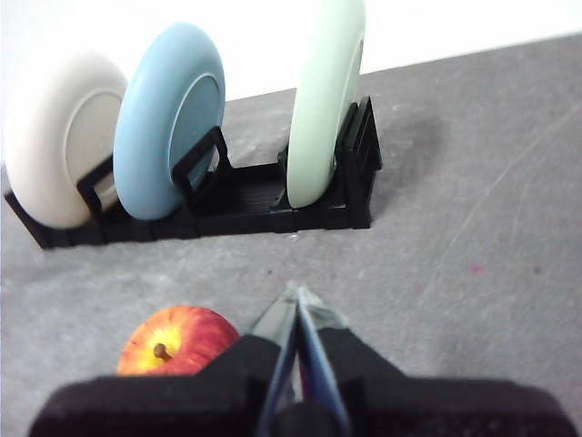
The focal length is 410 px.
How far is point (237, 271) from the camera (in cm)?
36.4
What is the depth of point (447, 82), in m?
0.595
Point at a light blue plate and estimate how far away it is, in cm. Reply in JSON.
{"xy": [173, 104], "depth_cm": 35.2}
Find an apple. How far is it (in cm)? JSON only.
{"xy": [180, 339], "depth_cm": 23.0}
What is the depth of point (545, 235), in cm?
29.7
